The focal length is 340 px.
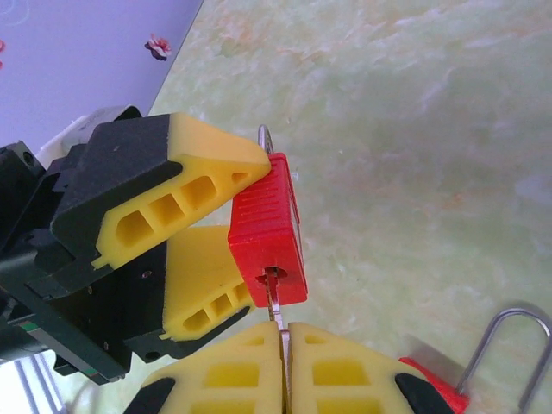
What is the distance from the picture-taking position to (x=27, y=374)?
0.478 m

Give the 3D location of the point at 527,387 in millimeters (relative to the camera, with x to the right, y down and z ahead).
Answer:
(130, 94, 174)

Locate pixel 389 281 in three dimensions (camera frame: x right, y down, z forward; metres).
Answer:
(0.076, 0.051, 0.231)

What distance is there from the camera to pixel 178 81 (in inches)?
18.82

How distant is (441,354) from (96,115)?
0.244 metres

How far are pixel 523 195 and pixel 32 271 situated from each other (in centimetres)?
24.3

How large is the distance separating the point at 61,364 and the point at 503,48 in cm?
31.1

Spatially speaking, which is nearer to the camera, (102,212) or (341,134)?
(102,212)

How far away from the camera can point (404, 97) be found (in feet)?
0.871

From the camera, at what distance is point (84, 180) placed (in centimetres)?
9.9

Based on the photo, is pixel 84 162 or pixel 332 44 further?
pixel 332 44

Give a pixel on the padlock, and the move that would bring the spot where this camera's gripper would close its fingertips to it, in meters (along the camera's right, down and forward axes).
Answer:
(266,228), offset (-0.005, -0.030, 0.009)

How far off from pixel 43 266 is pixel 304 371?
2.98 inches

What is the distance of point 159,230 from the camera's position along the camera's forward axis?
10.7 centimetres

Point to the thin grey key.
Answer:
[277,309]

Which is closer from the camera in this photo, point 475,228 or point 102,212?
point 102,212

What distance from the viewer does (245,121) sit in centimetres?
36.7

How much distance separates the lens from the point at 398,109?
0.869 feet

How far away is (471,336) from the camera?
19.5 cm
